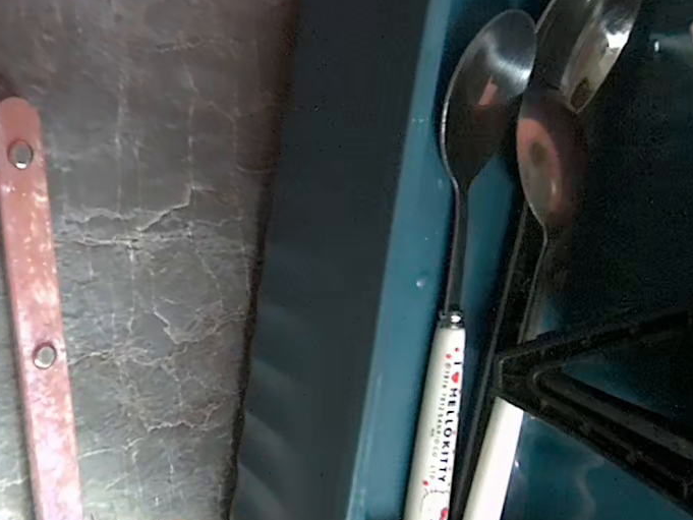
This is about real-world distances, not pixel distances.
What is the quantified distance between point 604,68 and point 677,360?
0.316ft

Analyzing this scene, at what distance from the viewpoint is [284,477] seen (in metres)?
0.177

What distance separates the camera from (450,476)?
0.259 metres

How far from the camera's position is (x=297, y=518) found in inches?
6.71

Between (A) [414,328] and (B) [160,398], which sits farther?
(A) [414,328]

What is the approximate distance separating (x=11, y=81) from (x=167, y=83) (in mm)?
42

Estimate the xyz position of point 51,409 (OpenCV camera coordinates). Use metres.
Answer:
(-0.073, 0.035, 0.156)

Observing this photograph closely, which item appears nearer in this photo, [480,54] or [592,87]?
[480,54]

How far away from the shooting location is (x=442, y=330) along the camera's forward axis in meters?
0.255

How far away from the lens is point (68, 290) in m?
0.167

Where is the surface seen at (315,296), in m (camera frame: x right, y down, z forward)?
(-0.009, 0.009, 0.175)

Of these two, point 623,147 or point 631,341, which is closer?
point 631,341

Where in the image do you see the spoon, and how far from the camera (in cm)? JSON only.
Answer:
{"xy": [547, 160], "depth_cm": 26.3}

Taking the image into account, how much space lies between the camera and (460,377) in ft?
0.844

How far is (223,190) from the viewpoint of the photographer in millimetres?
195

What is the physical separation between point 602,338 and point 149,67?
0.156m

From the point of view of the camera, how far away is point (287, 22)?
202mm

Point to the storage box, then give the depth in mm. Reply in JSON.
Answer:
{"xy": [314, 298], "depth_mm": 175}

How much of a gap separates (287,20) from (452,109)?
6.4 centimetres
